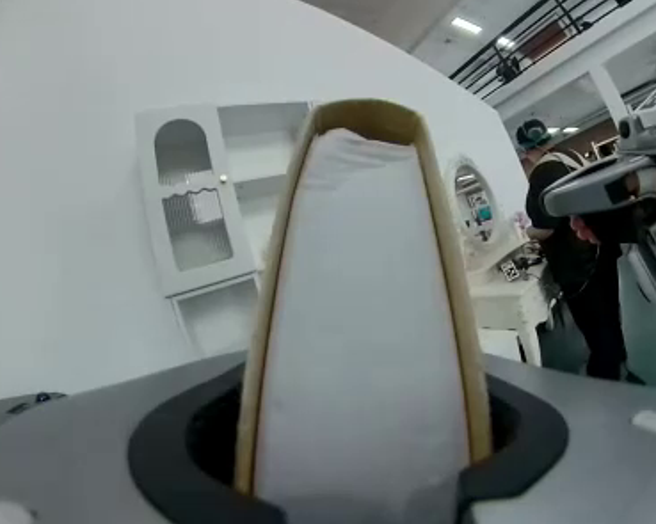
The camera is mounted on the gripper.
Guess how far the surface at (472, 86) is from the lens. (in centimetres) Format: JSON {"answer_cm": 366.1}
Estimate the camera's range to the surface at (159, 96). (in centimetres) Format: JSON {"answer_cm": 94.4}
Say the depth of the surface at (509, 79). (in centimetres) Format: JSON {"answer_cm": 312.4}
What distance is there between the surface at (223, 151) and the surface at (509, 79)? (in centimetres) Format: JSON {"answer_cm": 471.4}
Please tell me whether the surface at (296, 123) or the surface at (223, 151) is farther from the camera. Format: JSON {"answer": "surface at (296, 123)"}
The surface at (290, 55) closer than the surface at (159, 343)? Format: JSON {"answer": false}
